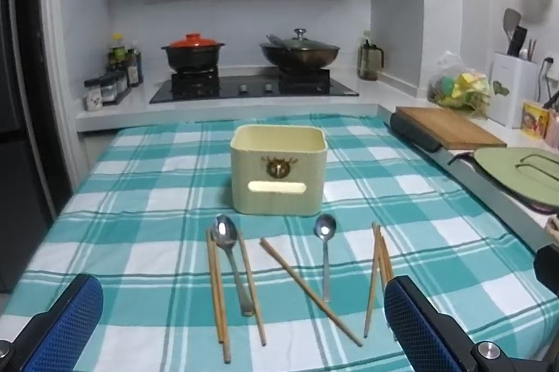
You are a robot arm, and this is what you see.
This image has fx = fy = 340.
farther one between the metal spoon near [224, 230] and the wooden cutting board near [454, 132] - The wooden cutting board.
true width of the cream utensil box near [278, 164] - 15.5 centimetres.
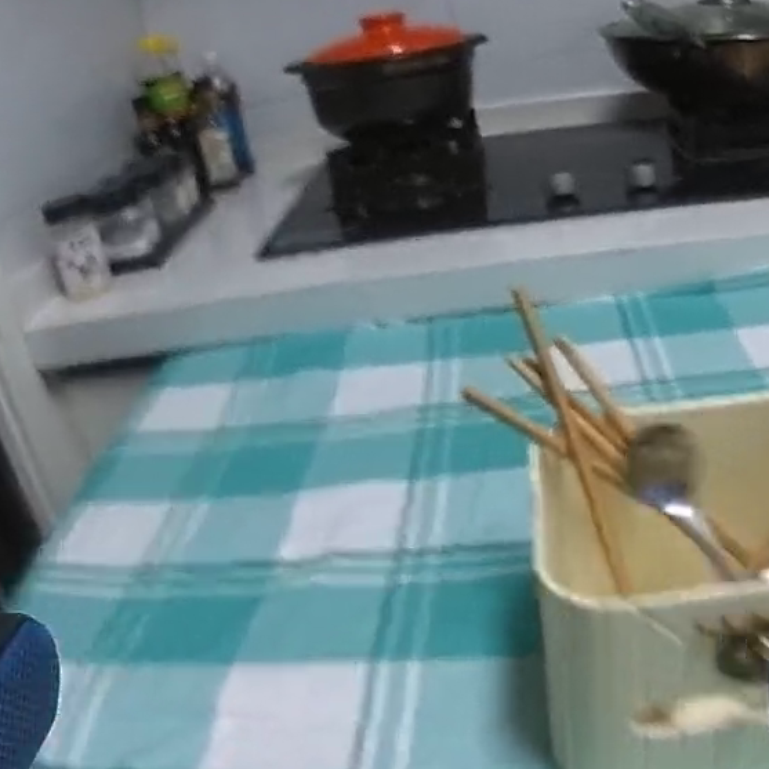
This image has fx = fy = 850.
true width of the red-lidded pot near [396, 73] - 20.1 centimetres.
